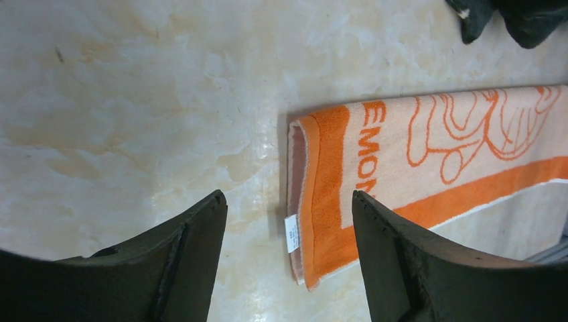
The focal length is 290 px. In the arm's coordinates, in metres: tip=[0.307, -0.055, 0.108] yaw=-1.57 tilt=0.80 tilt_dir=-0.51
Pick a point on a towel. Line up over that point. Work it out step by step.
Towel: at (441, 152)
Spot straight below the gripper: (235, 163)
Error right in the image ≈ 0.254 m
Error up in the image ≈ -0.008 m, ignoring height (the point only appears above the landing spot because of the viewpoint)
Image right, in the arm's axes = (cos(yaw), sin(yaw)) = (cos(-1.57), sin(-1.57)) = (0.001, -1.000)
Image up, in the arm's axes = (-sin(yaw), cos(yaw)) = (1.000, 0.001)
Move = error right × image right + error up × image up = 0.254 × (0.001, -1.000) + (-0.008) × (1.000, 0.001) = (-0.008, -0.254) m
Goal = tip + move = (0.307, -0.055) + (-0.008, -0.254) = (0.299, -0.309) m
Distance to move = √((-0.008)² + (-0.254)²) = 0.254 m
Lined up to begin with (within 0.02 m)? 0.254 ≥ 0.02, so no
